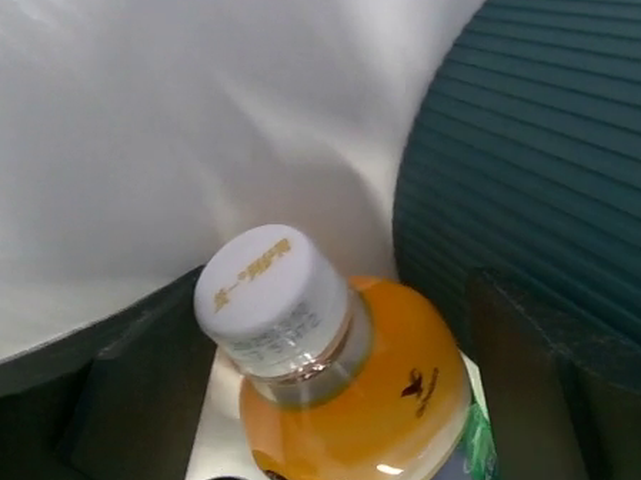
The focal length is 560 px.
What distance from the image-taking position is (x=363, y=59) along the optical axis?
150 millimetres

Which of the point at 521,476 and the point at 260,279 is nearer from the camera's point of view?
the point at 521,476

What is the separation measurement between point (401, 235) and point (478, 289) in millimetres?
61

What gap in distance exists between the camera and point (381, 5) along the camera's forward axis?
146 millimetres

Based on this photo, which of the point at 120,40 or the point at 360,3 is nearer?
the point at 120,40

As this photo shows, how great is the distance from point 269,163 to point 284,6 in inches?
1.56

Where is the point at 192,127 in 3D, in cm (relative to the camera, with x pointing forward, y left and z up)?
(13.2, 3.0, 2.6)

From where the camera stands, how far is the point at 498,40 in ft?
0.510

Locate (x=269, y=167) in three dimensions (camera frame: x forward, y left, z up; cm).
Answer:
(14.9, 1.3, 1.9)

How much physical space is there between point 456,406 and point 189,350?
0.066 metres

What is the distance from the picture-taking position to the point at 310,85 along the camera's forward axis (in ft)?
0.474

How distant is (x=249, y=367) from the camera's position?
0.395 feet

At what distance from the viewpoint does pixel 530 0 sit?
0.510ft

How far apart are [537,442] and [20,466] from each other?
0.070 m

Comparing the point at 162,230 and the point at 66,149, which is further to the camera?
the point at 162,230

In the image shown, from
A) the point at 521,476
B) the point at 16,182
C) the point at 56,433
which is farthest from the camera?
the point at 16,182

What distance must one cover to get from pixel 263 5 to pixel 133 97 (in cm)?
3.6

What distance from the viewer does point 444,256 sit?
0.548ft

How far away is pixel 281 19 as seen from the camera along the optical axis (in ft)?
0.431

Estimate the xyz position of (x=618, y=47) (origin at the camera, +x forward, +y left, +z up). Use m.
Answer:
(0.128, -0.073, 0.047)

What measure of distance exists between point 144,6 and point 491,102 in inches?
3.62

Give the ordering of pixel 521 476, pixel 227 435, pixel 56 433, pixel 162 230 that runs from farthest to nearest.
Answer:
pixel 227 435 → pixel 162 230 → pixel 521 476 → pixel 56 433

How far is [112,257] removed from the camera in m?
0.135
